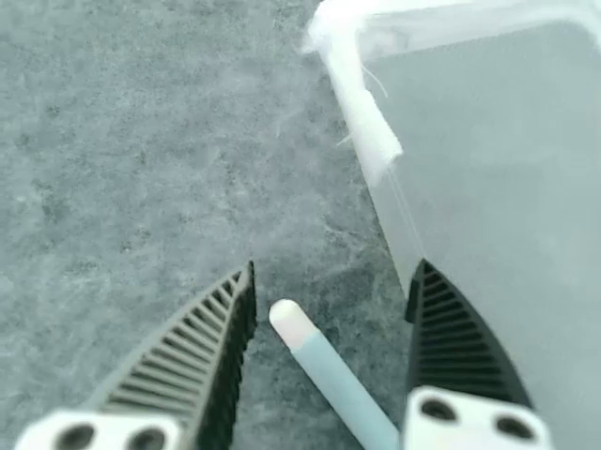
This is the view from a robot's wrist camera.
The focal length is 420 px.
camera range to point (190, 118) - 16 cm
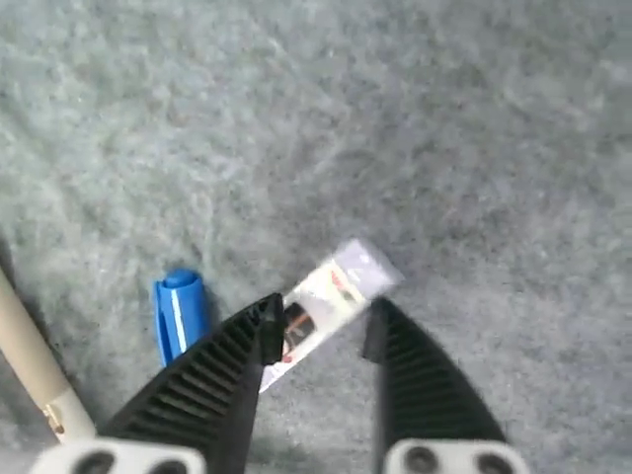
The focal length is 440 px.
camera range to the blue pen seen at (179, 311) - 13 cm
